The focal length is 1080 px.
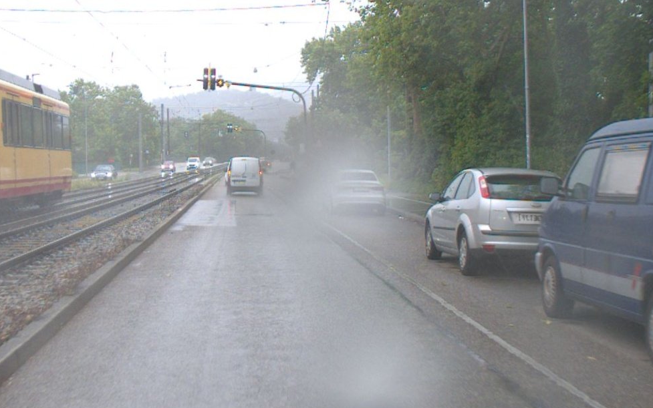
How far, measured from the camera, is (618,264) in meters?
9.72

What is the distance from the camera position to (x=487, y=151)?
130 feet

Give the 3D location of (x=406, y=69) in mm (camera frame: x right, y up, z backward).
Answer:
(3590, 5803, -48866)

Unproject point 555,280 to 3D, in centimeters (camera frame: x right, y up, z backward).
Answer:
(238, -76, -1147)

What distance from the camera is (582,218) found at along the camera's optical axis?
35.2ft

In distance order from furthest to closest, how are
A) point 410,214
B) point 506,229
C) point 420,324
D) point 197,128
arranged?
point 197,128 → point 410,214 → point 506,229 → point 420,324

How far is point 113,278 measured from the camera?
1396cm

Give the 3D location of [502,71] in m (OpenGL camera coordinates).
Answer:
(7.08, 5.12, -43.82)

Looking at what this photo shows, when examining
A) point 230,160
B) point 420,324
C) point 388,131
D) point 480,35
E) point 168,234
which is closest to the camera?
point 420,324

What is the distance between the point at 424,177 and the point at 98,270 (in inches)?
1473

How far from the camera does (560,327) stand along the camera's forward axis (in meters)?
10.6

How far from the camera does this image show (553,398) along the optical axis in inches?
291

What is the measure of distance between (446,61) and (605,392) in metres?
43.6

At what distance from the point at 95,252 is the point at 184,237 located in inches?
186

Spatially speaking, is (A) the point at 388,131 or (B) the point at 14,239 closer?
(B) the point at 14,239

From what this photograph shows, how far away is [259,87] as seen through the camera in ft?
193

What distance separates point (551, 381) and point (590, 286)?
2874 millimetres

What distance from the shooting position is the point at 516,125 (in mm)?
40001

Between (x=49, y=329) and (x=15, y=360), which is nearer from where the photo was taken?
(x=15, y=360)

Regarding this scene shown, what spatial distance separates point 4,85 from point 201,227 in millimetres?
6229

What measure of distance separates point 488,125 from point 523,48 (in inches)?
135

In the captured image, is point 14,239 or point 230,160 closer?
point 14,239

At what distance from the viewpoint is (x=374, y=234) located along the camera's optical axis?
944 inches
